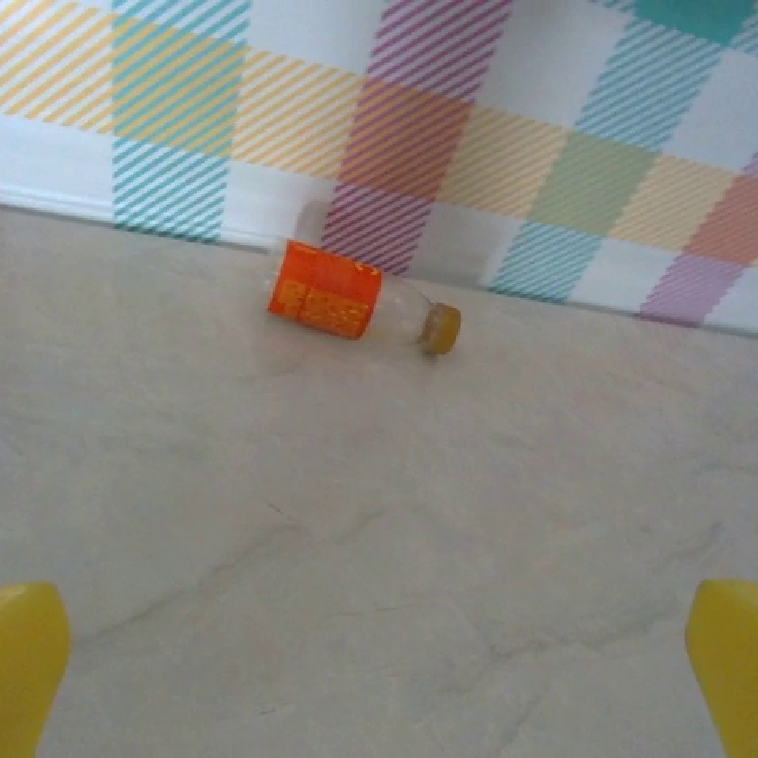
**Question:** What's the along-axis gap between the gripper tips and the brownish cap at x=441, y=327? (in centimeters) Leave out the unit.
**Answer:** 39.3

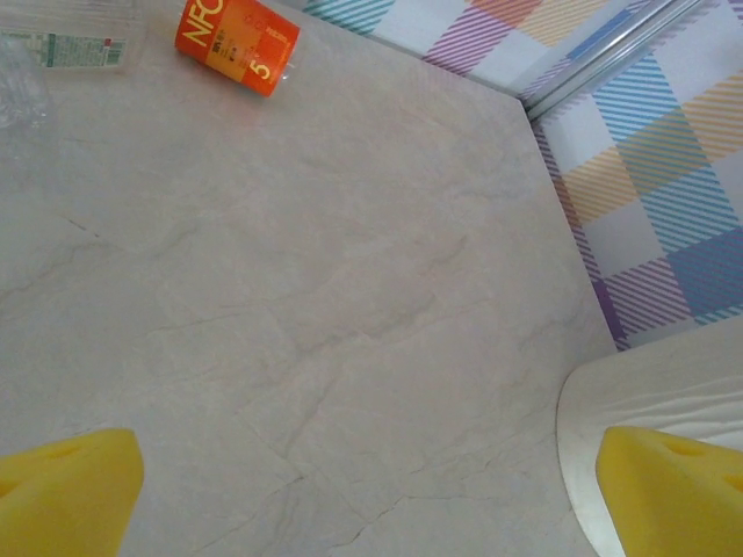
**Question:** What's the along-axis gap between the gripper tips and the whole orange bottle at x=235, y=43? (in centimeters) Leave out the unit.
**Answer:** 29.7

